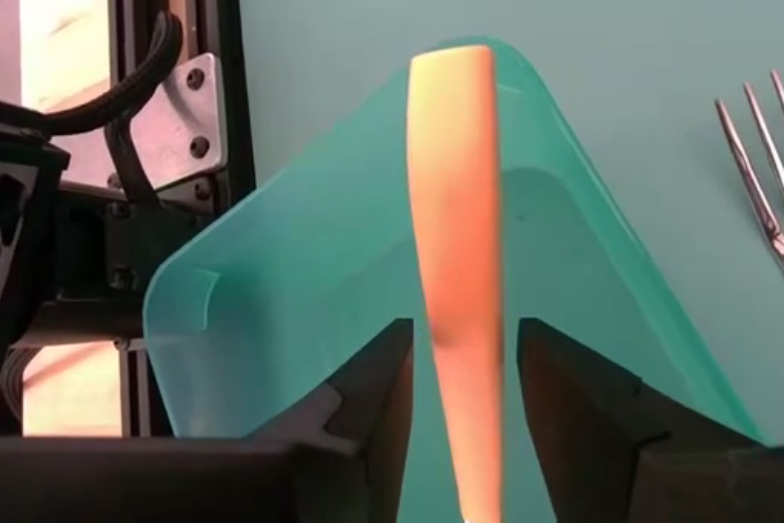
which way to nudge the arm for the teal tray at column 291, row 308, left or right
left
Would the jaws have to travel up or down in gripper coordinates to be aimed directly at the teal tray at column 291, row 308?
down
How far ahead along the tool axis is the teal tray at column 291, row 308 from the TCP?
93 mm
